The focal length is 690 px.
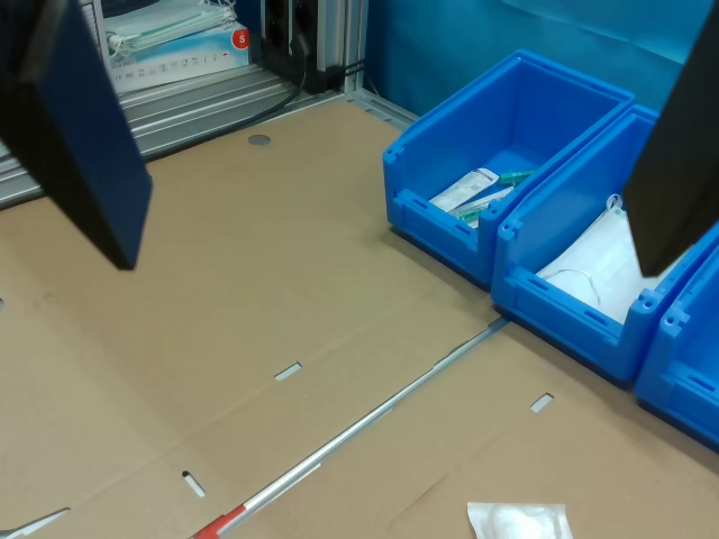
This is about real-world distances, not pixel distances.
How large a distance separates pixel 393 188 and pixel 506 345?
0.206 meters

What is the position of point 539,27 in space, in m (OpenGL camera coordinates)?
(0.218, 0.297, -0.861)

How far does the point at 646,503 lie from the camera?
1.755 feet

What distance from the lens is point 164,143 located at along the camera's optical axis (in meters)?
0.883

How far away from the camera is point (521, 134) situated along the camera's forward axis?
0.863 metres

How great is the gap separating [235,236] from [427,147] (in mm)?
233

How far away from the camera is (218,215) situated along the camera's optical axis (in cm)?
79.4

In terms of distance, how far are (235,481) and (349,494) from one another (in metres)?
0.087

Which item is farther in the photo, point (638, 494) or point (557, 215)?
point (557, 215)

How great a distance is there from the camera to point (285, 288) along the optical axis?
703mm

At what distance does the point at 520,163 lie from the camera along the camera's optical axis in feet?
2.826

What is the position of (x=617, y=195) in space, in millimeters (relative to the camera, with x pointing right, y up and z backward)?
(283, 80, -777)

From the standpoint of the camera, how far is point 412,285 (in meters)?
0.718

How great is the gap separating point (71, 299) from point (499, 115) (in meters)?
0.522

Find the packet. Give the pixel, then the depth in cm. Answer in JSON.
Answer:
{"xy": [519, 522], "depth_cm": 49.8}

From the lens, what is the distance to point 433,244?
2.403ft

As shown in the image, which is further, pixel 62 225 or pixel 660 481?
pixel 62 225

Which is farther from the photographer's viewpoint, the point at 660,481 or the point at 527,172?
the point at 527,172
